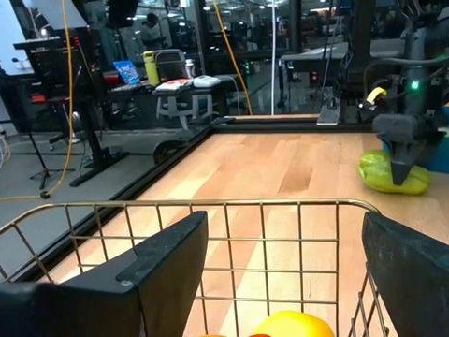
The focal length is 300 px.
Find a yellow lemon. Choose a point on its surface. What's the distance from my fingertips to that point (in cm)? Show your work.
Where the fingertips would meet: at (289, 224), depth ≈ 11.0 cm
Yellow lemon: at (286, 323), depth ≈ 21.7 cm
Forward = object depth − fingertip depth = 21.7 − 11.0 = 10.7 cm
Right of the fingertips ≈ 0.8 cm
Down from the fingertips ≈ 9.0 cm
Distance = √(forward² + right² + down²) = √(10.7² + 0.8² + 9.0²) = 14.0 cm
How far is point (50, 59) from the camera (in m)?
2.005
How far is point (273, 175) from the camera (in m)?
0.564
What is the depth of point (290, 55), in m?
1.193
